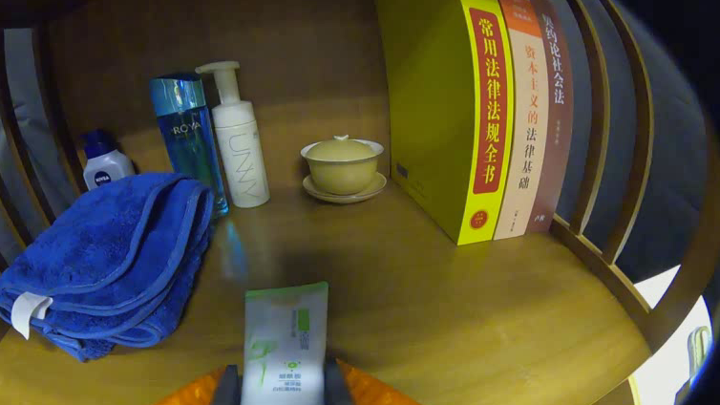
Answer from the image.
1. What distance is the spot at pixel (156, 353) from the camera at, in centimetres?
Looks like 13.7 cm.
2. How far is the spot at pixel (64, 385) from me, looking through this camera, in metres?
The spot at pixel (64, 385) sits about 0.093 m away.
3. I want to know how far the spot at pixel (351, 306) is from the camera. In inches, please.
About 7.4 in.
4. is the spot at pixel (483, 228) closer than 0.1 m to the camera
no
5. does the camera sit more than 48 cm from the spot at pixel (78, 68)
no
